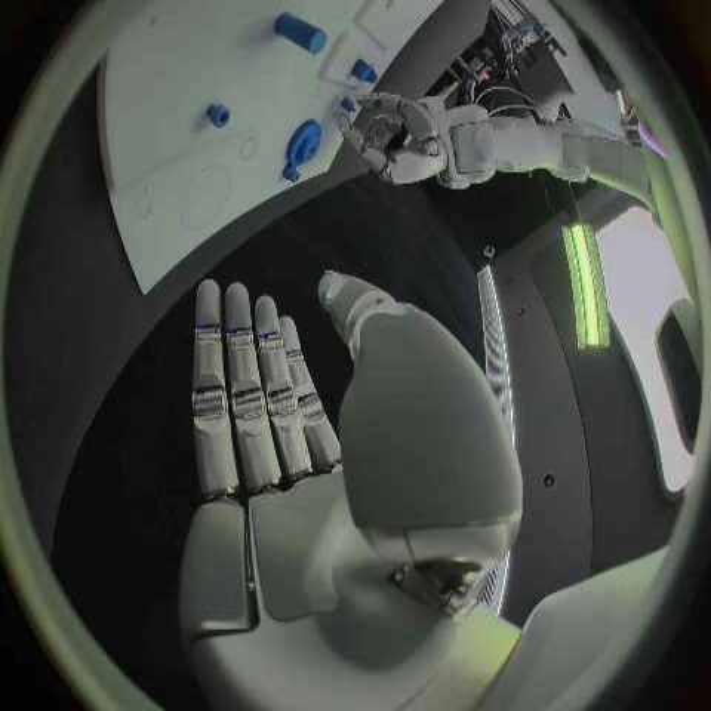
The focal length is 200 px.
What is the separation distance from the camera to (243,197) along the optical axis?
0.666ft

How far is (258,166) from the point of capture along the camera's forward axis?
0.602ft

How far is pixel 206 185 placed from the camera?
13.7 cm

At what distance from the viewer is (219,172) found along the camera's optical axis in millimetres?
140

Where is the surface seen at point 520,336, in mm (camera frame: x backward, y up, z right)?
(-1764, 159, 1903)

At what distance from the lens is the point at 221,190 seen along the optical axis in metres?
0.16

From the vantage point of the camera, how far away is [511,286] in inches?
82.72

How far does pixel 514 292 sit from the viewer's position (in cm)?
202.7

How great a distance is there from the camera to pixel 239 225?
0.27 meters

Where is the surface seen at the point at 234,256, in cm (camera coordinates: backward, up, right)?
(-27.9, 12.8, -19.0)

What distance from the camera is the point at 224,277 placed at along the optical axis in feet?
0.88

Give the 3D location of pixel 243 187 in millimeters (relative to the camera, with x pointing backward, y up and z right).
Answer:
(-189, 162, -130)
